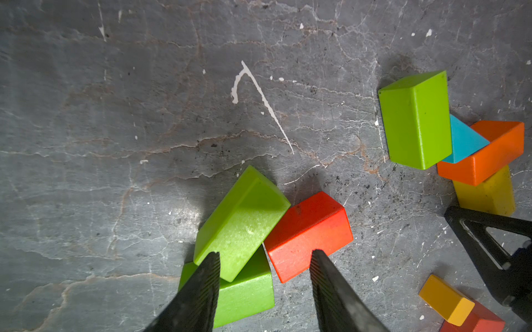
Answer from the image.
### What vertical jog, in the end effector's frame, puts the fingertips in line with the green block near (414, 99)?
66mm up.

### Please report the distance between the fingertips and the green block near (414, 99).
135mm.

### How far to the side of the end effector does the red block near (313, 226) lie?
32mm to the right.

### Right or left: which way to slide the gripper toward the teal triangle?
Right.

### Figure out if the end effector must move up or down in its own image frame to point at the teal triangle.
Up.

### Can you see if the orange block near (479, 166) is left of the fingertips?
No.

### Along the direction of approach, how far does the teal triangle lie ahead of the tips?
72mm.

